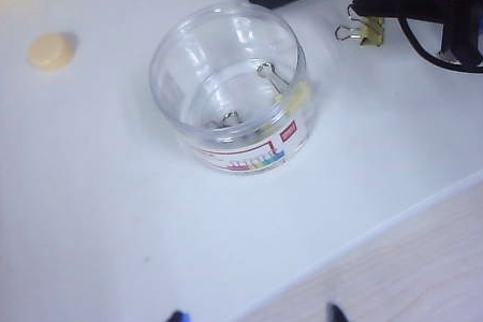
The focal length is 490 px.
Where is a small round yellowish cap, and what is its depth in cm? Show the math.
Pixel: (50, 52)
Endpoints: (51, 33), (51, 70)
Apparent span = 70 - 33 = 37 px
True span: about 3.2 cm
Distance = focal length * true span / apparent span = 490 * 3.2 / 37 = 42.4 cm
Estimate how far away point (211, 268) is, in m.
0.32
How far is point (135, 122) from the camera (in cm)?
37.7
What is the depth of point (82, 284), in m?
0.32
